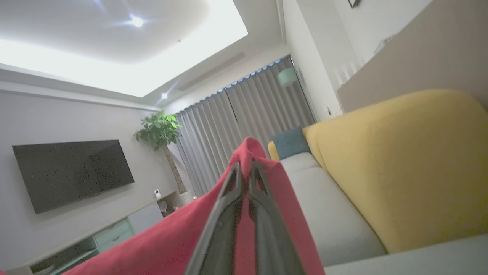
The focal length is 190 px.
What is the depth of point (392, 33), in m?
1.03
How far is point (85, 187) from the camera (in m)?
2.21
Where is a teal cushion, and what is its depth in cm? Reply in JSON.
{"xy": [290, 141], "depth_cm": 279.2}
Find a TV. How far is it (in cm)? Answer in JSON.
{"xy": [70, 170], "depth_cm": 212.8}
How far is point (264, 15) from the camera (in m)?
2.64
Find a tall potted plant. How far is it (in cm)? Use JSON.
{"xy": [160, 134], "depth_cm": 343.5}
